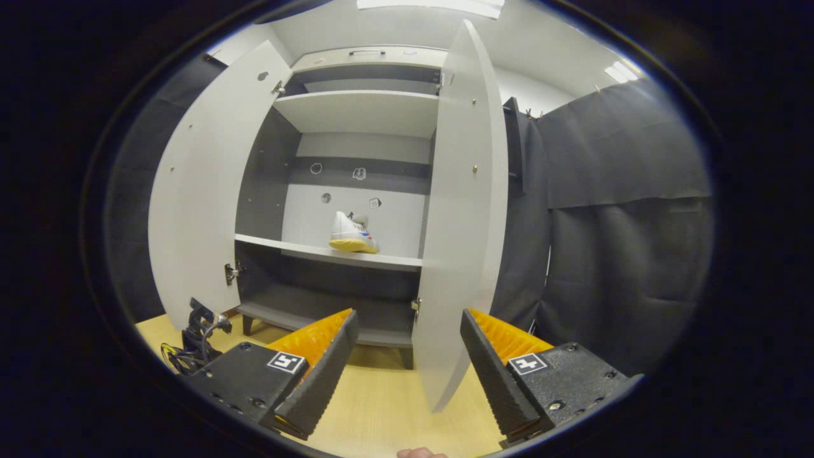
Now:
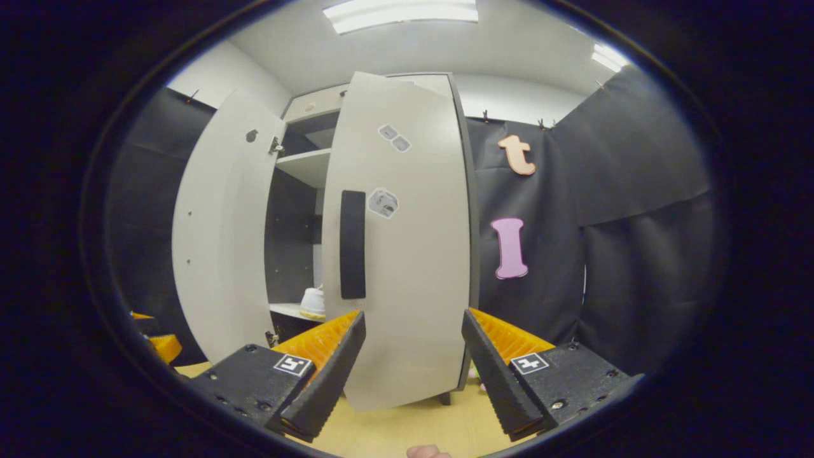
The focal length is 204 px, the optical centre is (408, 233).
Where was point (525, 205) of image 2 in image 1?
hidden
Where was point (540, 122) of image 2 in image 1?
[528, 111]
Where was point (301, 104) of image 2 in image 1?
[310, 58]
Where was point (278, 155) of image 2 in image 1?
[279, 95]
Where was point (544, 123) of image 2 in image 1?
[531, 113]
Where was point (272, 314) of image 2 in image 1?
[236, 244]
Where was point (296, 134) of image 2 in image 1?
[297, 82]
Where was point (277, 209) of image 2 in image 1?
[264, 143]
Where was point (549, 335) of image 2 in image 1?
[511, 311]
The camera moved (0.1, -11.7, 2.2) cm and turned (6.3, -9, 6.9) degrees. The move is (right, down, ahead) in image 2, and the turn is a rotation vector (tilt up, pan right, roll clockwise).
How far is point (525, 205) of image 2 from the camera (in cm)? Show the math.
Match in image 1: hidden, so can't triangulate
Depth by eye ≈ 85.2 cm
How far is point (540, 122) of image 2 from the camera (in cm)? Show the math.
Match in image 1: (528, 111)
Lens distortion: too large to triangulate
Depth by eye ≈ 91.7 cm
